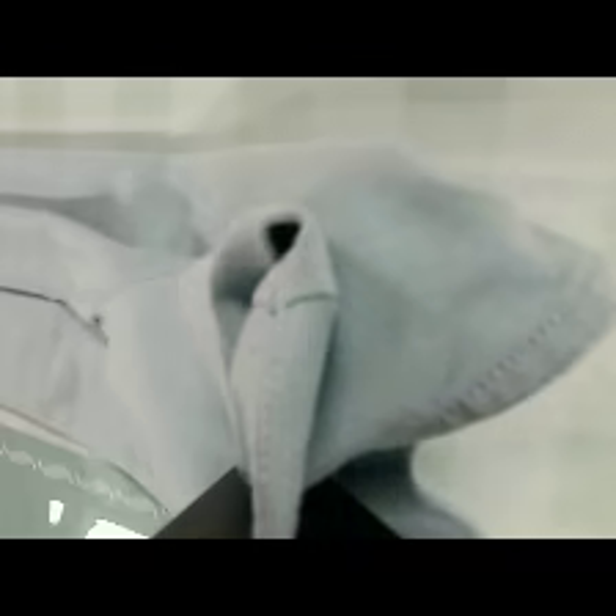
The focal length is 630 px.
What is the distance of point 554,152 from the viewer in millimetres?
213

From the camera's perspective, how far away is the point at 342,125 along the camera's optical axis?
0.252 meters

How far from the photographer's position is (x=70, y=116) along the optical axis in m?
0.334

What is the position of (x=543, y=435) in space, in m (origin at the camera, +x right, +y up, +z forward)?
(0.103, -0.035, 0.236)

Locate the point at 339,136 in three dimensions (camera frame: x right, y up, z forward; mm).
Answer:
(29, 83, 253)

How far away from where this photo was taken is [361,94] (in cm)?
24.7

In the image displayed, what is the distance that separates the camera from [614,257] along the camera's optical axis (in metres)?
0.210

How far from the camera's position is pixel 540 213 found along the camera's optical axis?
0.220 meters

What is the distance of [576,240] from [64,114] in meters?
0.260

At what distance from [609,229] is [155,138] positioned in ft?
0.659

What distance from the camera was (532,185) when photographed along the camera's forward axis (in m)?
0.219

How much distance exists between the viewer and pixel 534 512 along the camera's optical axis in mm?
244

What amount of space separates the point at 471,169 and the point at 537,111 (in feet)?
0.090

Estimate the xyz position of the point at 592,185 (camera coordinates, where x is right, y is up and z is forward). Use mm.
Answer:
(107, 52, 209)

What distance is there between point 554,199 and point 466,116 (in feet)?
0.141

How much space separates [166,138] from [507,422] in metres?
0.198

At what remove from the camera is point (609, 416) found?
0.729ft

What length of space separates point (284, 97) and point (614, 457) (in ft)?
0.621
